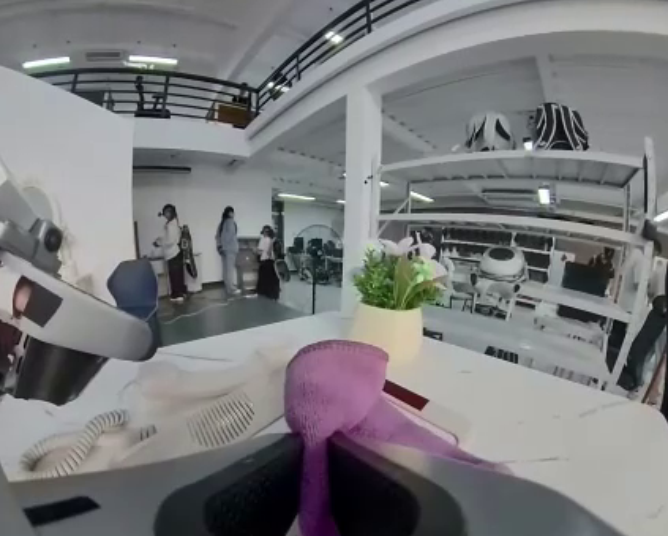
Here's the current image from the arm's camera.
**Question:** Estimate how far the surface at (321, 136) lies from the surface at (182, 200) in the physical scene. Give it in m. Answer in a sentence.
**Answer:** The estimated distance from the surface at (321, 136) to the surface at (182, 200) is 2.77 metres.

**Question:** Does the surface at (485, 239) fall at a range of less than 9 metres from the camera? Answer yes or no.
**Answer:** yes

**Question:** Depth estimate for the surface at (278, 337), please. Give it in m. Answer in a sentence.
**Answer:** The distance between the lens and the surface at (278, 337) is 0.43 metres.

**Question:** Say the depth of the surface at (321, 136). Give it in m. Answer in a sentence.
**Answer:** From where the picture was taken, the surface at (321, 136) is about 3.56 metres away.

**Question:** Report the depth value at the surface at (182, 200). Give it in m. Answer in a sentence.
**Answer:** The estimated depth of the surface at (182, 200) from the camera is 4.06 metres.

